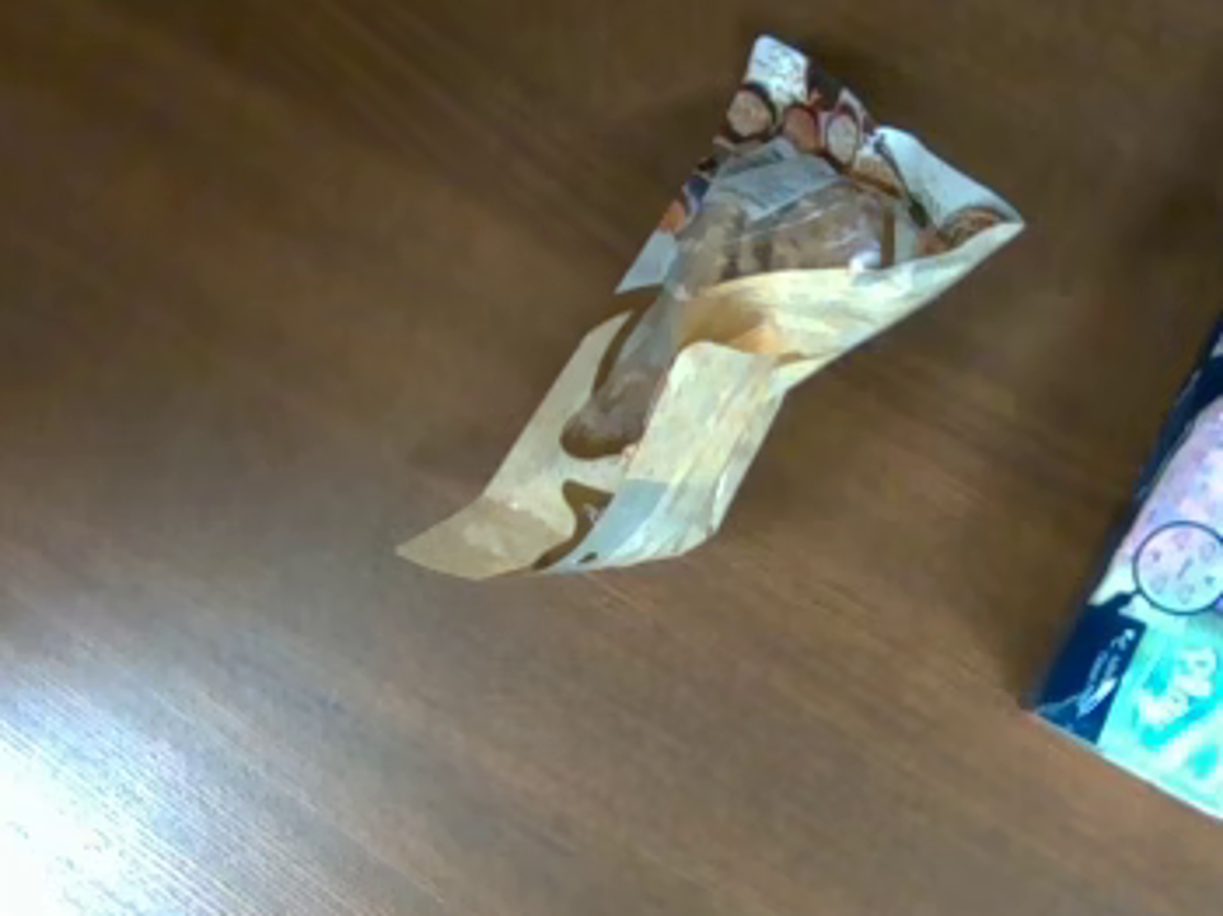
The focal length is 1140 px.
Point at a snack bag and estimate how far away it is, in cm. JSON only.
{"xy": [826, 225], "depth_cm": 34.3}
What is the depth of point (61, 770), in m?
0.430
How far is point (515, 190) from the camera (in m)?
0.419
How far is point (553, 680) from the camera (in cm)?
40.8
